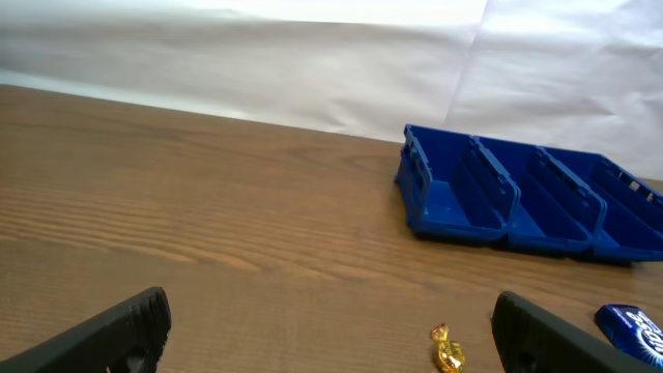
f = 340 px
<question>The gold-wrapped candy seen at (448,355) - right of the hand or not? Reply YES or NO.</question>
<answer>YES</answer>
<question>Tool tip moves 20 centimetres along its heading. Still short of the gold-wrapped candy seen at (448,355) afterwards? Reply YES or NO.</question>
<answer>NO</answer>
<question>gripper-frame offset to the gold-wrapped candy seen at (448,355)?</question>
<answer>8.9 centimetres right / 15.9 centimetres down / 10.9 centimetres forward</answer>
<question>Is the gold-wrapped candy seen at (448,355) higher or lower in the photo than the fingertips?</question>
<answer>lower</answer>
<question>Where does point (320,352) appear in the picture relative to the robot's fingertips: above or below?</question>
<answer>below</answer>
